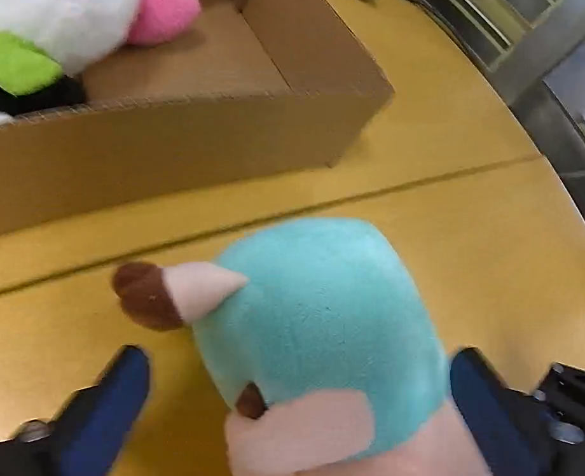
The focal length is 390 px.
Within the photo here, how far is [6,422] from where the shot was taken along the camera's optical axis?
12.1 centimetres

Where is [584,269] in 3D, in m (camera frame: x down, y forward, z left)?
(0.046, 0.448, -0.417)

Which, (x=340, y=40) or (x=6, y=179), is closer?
(x=6, y=179)

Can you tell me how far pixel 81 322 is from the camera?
6.27 inches

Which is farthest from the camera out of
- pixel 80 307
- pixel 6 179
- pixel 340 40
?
pixel 340 40

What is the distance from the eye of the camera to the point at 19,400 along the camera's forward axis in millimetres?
129

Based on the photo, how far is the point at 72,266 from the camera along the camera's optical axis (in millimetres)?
169

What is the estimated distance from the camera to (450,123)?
1.413 feet

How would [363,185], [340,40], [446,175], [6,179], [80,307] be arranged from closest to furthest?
1. [6,179]
2. [80,307]
3. [340,40]
4. [363,185]
5. [446,175]

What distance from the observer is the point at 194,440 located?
15.9cm

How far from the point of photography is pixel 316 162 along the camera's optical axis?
26.9cm

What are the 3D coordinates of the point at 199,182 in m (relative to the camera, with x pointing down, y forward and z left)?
(-0.031, 0.217, 0.053)

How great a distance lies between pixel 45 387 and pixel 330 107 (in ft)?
0.663

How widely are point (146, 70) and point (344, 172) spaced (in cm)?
16.6

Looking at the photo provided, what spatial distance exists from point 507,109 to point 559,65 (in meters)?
0.134

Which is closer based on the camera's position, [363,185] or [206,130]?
[206,130]

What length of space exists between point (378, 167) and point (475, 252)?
0.119m

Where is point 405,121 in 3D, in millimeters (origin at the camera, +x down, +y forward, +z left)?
(-118, 376, -114)

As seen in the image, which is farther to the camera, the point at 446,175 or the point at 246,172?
the point at 446,175

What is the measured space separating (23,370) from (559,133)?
0.755 metres

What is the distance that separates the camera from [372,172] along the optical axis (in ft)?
1.010

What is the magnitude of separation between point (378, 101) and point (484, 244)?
0.634 ft

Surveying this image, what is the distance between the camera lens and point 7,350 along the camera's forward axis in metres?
0.136
